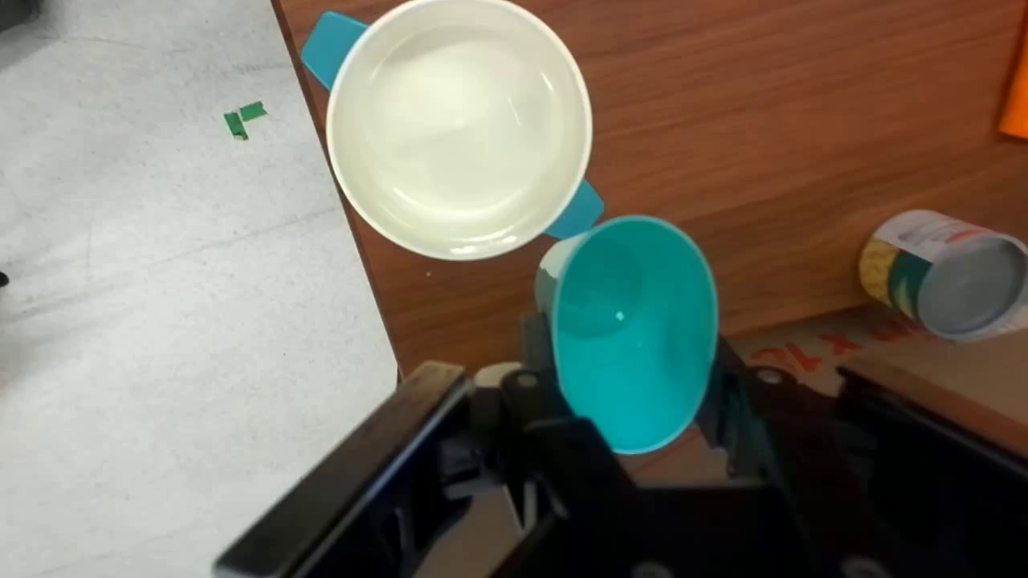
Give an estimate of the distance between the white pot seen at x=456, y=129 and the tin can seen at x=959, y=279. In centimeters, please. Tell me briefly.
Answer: 29.1 centimetres or so.
